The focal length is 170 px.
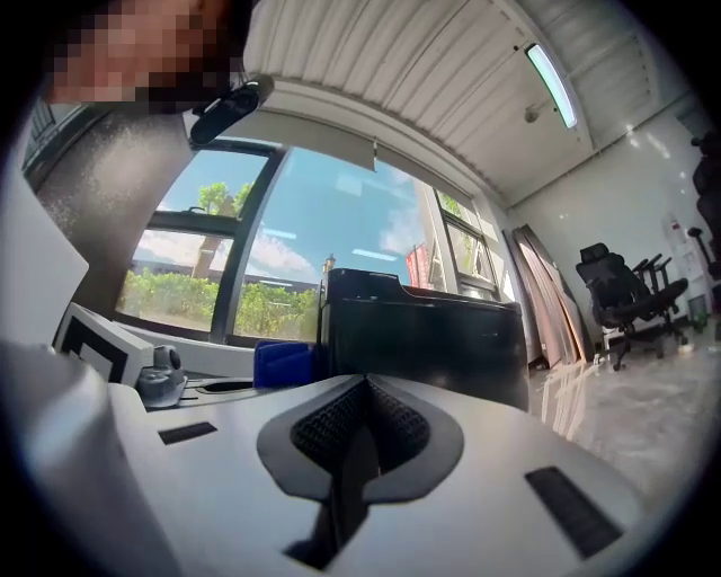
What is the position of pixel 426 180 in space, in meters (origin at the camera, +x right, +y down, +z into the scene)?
(0.786, -1.315, 1.791)

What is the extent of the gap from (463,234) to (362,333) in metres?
2.545

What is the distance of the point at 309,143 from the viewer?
1.196 metres

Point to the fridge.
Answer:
(429,339)

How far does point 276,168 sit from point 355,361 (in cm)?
148.8

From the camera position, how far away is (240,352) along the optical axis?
46.5 cm

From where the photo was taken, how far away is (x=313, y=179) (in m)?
1.260

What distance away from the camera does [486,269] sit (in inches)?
78.95

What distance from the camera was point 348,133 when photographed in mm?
1489

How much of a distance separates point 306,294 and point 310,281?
0.089m

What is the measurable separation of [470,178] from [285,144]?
2.501 meters

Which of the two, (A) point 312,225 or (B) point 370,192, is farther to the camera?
(B) point 370,192

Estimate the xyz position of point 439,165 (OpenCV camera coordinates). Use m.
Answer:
(1.054, -1.671, 1.876)

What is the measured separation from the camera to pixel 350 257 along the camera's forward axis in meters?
1.220

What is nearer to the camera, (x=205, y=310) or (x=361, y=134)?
(x=205, y=310)

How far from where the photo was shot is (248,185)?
99.5 cm

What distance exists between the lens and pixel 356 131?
1516mm

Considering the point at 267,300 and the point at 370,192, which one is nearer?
the point at 267,300
